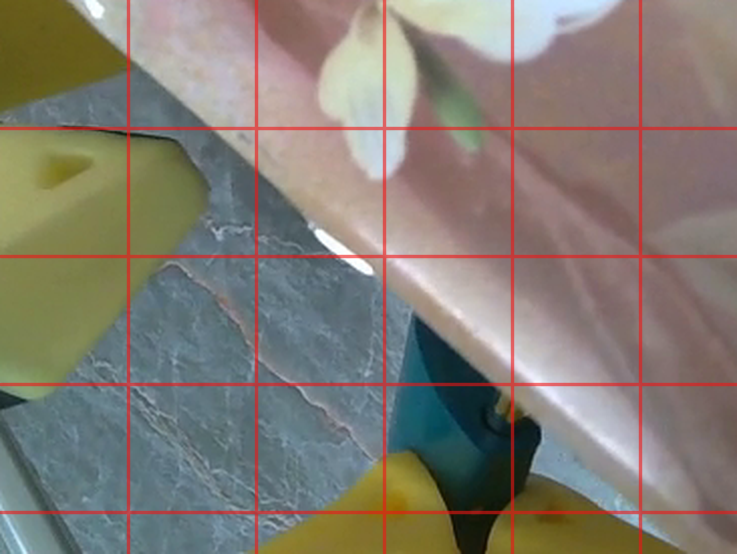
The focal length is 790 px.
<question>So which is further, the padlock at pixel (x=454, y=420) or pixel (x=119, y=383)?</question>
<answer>pixel (x=119, y=383)</answer>
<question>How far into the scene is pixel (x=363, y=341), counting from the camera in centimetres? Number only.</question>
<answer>16.7</answer>
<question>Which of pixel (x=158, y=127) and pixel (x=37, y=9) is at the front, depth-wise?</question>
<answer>pixel (x=37, y=9)</answer>
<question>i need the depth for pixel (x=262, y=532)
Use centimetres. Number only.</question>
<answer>19.7</answer>
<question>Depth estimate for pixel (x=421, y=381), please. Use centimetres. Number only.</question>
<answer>8.6</answer>
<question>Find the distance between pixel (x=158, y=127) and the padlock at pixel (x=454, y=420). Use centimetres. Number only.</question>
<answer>14.9</answer>
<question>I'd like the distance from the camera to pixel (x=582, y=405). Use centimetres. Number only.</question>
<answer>4.6</answer>
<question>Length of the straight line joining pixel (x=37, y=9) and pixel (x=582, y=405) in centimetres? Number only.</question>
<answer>11.6</answer>
